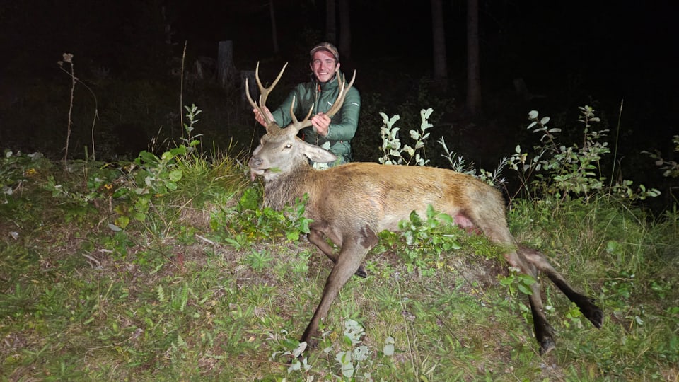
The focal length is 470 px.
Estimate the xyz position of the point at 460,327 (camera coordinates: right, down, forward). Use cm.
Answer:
(92, 105, 356)

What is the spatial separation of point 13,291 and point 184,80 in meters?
13.0

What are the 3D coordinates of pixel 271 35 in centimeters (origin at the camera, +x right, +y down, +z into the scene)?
(-360, -830, 2483)

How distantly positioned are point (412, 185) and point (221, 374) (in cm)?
224

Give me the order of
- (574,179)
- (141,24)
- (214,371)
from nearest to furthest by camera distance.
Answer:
(214,371) < (574,179) < (141,24)

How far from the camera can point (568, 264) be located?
4309 mm

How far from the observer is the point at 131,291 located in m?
3.67

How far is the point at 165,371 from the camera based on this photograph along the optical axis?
10.2 feet

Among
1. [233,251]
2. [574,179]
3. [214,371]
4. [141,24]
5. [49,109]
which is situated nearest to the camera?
[214,371]

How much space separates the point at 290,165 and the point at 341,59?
14.5m

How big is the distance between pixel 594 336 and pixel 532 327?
0.45 m

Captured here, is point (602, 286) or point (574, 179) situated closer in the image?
point (602, 286)

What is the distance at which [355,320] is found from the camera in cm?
354

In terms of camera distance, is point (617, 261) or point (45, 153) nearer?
point (617, 261)

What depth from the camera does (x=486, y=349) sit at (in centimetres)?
342

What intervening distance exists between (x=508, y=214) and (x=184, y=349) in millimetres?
3408

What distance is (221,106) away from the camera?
46.0ft

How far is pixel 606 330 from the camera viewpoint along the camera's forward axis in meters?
3.59

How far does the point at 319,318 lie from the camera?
3400 millimetres

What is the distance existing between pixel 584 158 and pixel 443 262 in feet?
6.83

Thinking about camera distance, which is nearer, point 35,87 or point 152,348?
point 152,348

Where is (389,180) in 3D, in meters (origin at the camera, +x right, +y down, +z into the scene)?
(0.45, -0.09, 4.25)

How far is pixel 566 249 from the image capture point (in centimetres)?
445
